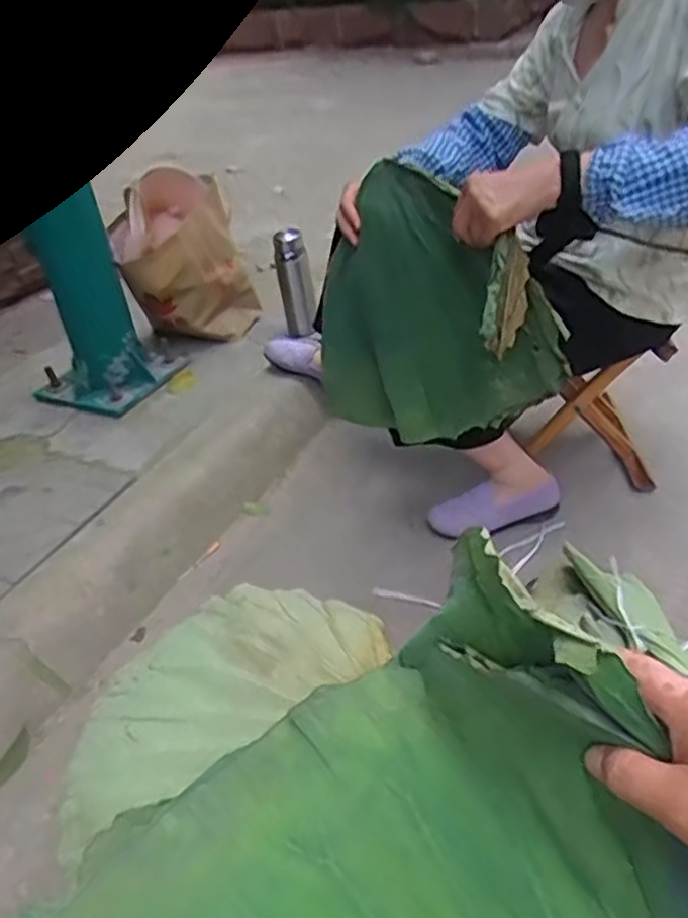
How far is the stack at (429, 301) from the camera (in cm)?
101.6
